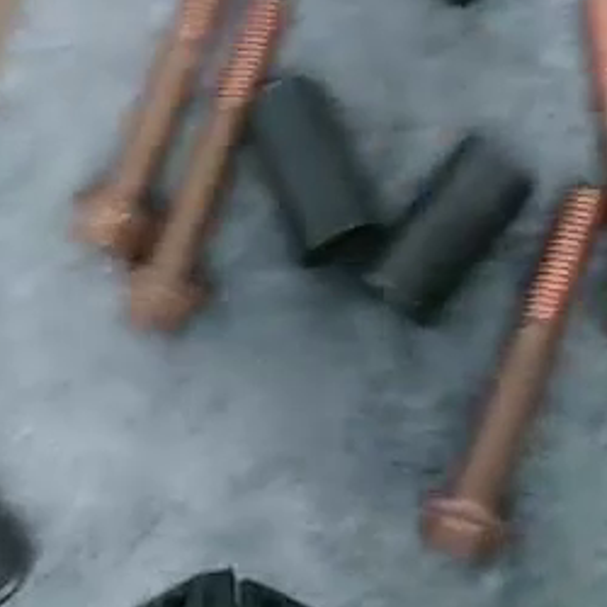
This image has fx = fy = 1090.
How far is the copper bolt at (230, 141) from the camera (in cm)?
23.6
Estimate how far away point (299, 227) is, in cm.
21.4
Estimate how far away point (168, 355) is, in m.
0.235
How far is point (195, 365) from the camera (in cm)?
23.3
